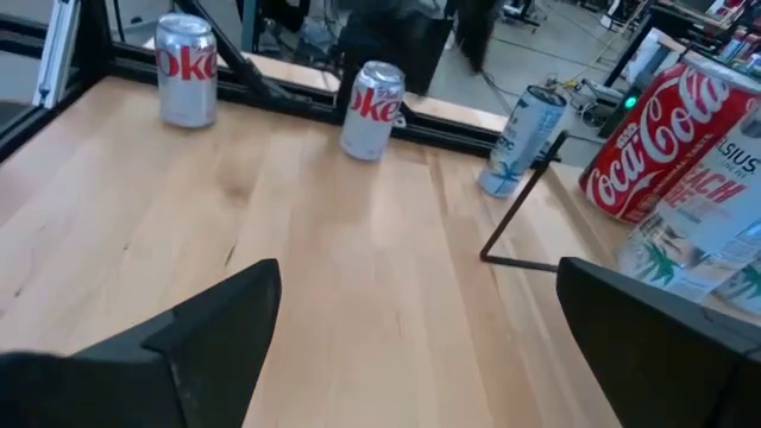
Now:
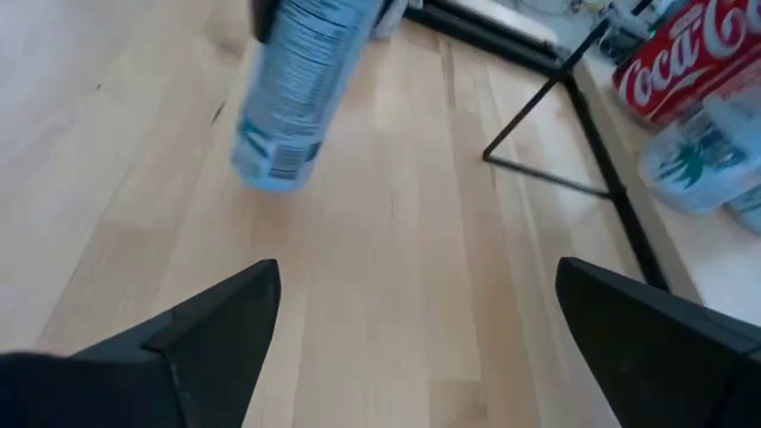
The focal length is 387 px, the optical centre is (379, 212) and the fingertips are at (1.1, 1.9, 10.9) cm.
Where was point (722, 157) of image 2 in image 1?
[686, 257]
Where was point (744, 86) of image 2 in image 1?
[685, 194]
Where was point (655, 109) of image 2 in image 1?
[623, 209]
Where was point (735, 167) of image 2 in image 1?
[701, 264]
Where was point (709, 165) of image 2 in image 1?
[676, 265]
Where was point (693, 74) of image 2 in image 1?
[646, 178]
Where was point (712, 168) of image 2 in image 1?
[680, 267]
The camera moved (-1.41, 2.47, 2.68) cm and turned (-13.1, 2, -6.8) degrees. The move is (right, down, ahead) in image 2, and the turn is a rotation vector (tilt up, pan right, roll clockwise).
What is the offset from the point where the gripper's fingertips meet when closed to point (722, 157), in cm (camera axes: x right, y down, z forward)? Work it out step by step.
Same point in image 1: (686, 257)
Lens distortion: small
Without the rotation = (686, 257) rotated by (13.1, -2, 6.8) degrees = (660, 202)
Shift in x = 660 - 722 = -62 px
Pixels from centre = 660 - 379 = 281 px
Depth = (focal length · move right - pixels from centre · move ahead) / shift = (387 · (-1.41) - 281 · 2.68) / (-62) = (-545.67 - 753.08) / (-62) = -1298.75 / (-62) = 20.9 cm
Right of the camera ≈ 18.8 cm
Down from the camera ≈ -3.0 cm
Offset = (right, down, depth) - fingertips = (18.8, -3.0, 20.9) - (1.1, 1.9, 10.9) = (17.7, -4.9, 10.0) cm
Is that point where the fingertips would close? no
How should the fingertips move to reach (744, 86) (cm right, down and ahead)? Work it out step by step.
Same point in image 1: (685, 194)
Lens distortion: small
Without the rotation = (685, 194) rotated by (13.1, -2, 6.8) degrees = (676, 141)
Shift in x = 676 - 744 = -68 px
Pixels from centre = 676 - 379 = 297 px
Depth = (focal length · move right - pixels from centre · move ahead) / shift = (387 · (-1.41) - 297 · 2.68) / (-68) = (-545.67 - 795.96) / (-68) = -1341.63 / (-68) = 19.7 cm
Right of the camera ≈ 18.8 cm
Down from the camera ≈ -6.5 cm
Offset = (right, down, depth) - fingertips = (18.8, -6.5, 19.7) - (1.1, 1.9, 10.9) = (17.7, -8.4, 8.8) cm
Is that point where the fingertips would close? no
